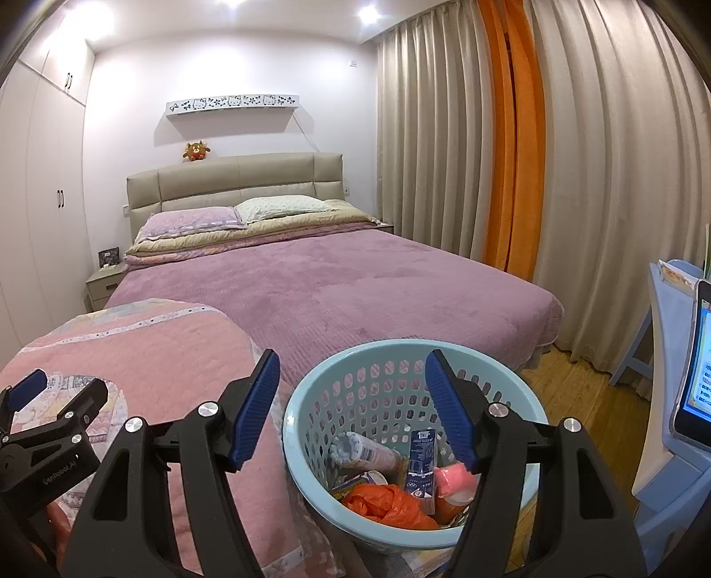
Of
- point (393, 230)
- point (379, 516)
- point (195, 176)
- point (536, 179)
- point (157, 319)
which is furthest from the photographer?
point (393, 230)

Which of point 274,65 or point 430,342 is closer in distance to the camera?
point 430,342

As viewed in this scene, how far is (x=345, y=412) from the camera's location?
344mm

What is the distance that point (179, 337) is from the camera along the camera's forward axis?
1.037ft

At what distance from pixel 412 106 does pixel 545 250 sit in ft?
5.352

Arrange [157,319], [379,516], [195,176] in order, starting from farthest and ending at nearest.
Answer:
[195,176] > [157,319] > [379,516]

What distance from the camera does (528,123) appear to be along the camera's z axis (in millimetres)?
1231

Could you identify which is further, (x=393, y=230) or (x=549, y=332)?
(x=393, y=230)

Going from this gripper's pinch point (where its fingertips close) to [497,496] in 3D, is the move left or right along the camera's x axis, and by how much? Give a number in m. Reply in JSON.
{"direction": "right", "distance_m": 0.033}

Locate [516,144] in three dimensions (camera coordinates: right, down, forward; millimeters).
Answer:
(1024, -924, 1352)

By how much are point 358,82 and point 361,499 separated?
3140 millimetres

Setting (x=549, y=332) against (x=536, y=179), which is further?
(x=536, y=179)

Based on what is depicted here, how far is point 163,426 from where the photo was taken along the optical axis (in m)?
0.069

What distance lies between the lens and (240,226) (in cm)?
156.0

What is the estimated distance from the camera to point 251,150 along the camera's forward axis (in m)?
2.043

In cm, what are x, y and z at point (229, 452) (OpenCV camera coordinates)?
(-3.8, 4.8, 6.4)

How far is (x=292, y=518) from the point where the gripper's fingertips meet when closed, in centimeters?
15.2

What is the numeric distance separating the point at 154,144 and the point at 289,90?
4.211 feet

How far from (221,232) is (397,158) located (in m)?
1.705

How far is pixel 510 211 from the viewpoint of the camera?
1.527 metres

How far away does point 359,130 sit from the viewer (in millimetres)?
2471

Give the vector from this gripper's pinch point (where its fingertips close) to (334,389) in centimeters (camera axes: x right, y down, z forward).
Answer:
(-2.7, 8.4, 18.8)

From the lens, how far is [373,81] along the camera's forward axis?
91.97 inches

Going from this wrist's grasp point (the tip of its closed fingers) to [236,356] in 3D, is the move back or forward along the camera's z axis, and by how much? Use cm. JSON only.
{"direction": "forward", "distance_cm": 16.5}

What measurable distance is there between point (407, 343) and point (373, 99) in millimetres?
2935

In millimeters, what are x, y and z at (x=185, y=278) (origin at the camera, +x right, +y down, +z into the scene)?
(-775, -48, 1075)

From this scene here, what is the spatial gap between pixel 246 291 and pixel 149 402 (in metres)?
0.770
